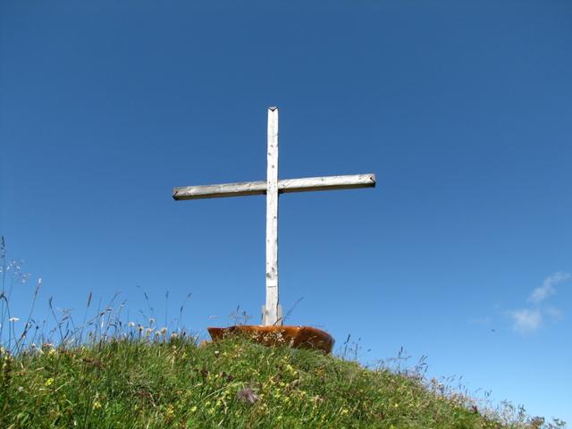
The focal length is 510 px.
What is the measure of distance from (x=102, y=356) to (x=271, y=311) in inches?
147

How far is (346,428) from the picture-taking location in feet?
16.5

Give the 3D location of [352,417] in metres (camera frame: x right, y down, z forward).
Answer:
(0.71, 2.18, 5.46)

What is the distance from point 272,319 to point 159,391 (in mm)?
3927

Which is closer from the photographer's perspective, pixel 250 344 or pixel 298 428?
pixel 298 428

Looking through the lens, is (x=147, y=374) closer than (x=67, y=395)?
No

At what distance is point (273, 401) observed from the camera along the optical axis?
485 cm

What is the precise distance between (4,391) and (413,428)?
4.24 m

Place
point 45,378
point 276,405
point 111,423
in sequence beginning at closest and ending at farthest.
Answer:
1. point 111,423
2. point 45,378
3. point 276,405

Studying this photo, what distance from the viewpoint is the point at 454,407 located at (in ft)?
25.1

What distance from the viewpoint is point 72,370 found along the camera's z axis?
14.1 ft

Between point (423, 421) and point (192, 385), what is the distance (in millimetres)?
3049

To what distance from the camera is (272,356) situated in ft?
22.6

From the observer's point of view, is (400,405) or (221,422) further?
(400,405)

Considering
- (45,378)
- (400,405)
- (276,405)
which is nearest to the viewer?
(45,378)

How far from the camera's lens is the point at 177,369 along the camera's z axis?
5.21 m

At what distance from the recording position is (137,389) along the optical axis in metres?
4.48

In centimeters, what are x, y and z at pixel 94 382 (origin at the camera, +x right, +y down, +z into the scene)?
(-156, 137, 415)

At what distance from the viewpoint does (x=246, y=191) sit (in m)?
9.52

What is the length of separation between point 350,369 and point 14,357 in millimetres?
4497

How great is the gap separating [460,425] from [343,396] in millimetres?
1761

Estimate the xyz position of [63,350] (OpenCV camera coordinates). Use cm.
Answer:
(-204, 124, 466)

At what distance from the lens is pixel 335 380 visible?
6.45 m
